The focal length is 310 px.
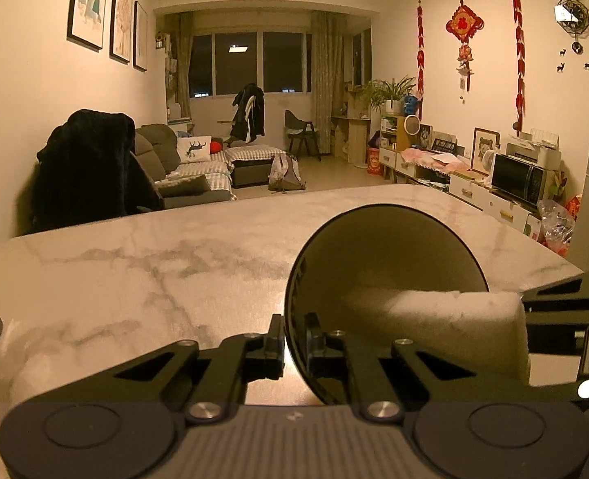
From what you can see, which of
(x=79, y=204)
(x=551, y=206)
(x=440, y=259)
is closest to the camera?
(x=440, y=259)

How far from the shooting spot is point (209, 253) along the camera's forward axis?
36.4 cm

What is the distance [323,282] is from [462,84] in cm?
311.5

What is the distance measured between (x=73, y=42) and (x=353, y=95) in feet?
13.37

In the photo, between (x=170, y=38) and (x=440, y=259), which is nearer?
(x=440, y=259)

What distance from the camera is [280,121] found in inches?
175.09

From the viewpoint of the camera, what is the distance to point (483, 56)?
6.530 ft

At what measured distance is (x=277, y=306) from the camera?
268mm

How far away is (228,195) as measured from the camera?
1363 mm

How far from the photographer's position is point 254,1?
2.90 m

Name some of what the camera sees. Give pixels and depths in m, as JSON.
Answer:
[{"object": "dark bowl", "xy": [388, 269], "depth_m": 0.168}]

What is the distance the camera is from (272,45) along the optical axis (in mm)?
3998

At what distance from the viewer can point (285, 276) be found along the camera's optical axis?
0.31 metres

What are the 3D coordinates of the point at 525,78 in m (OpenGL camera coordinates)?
(1.834, 1.306, -1.643)

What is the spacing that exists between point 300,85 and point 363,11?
61.78 inches

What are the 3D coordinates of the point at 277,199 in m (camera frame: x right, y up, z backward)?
(-0.031, 0.073, -0.544)

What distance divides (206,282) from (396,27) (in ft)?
13.44
